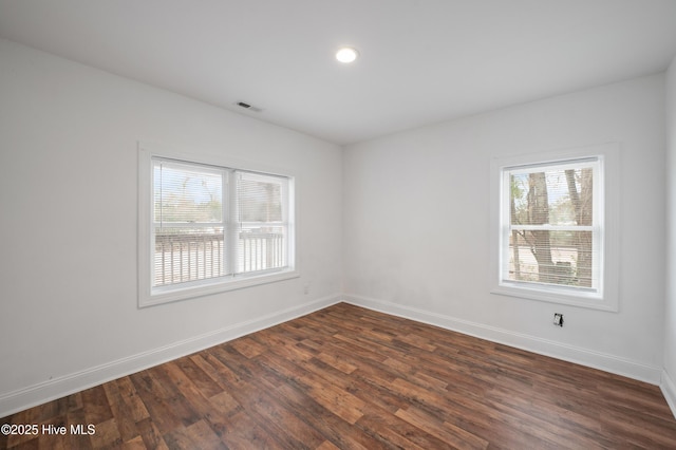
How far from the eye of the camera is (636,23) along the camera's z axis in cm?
180

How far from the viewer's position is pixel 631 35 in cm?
192

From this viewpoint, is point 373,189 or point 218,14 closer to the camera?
point 218,14

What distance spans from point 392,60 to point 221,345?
3264mm

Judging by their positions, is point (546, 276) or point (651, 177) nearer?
point (651, 177)

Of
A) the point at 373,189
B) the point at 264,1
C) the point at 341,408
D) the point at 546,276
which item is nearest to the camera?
the point at 264,1

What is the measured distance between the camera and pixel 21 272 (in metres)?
2.04

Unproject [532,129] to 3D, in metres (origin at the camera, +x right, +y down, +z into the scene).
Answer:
(2.07, -1.02, 2.95)

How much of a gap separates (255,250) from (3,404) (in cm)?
231

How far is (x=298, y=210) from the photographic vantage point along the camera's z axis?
4020mm

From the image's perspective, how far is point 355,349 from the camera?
2975 mm

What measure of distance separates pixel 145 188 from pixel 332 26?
2.16 m

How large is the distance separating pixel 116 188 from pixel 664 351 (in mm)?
4864

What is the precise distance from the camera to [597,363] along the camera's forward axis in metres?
2.60

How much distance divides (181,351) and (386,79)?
131 inches

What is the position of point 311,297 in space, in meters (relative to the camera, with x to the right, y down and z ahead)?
(-0.41, 1.10, 4.22)

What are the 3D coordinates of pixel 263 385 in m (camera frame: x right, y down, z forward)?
(-0.62, 1.34, 2.32)

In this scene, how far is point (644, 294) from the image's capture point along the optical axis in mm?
2422

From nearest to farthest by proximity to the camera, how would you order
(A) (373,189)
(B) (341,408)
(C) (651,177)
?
(B) (341,408) → (C) (651,177) → (A) (373,189)

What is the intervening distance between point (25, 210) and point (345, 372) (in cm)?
283

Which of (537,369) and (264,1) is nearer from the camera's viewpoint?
(264,1)

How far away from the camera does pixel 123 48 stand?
2.09 metres

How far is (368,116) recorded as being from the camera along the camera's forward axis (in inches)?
136
